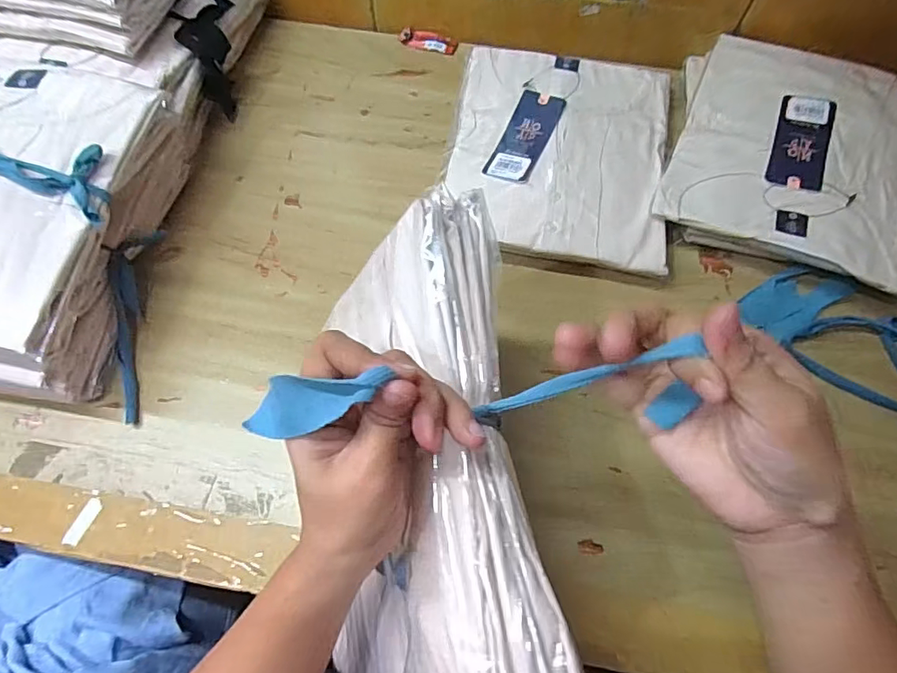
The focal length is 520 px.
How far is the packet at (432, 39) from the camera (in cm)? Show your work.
Edge pixels: (399, 36), (457, 46)
True size ≈ 7.0 cm
Size in the image = √((457 − 399)² + (46 − 36)²) = 59 px
Depth = focal length × true size / size in the image = 520 × 7.0 / 59 = 61.7 cm
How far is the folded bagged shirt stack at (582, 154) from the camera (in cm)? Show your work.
Edge pixels: (555, 55), (555, 257)
True size ≈ 20.2 cm
Size in the image = 257 − 55 = 202 px
Depth = focal length × true size / size in the image = 520 × 20.2 / 202 = 52.0 cm
